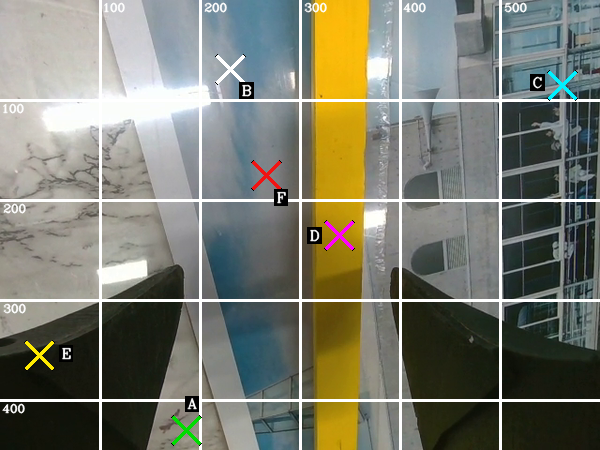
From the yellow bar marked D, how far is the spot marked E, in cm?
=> ~10.8 centimetres.
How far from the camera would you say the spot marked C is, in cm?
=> ~17.7 centimetres.
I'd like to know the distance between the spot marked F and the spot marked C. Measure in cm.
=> ~15.1 centimetres.
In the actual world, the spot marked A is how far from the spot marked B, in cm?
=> ~17.5 centimetres.
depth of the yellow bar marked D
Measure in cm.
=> ~15.2 centimetres.
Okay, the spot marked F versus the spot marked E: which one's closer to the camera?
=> The spot marked E.
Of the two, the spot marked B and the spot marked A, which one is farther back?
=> The spot marked A.
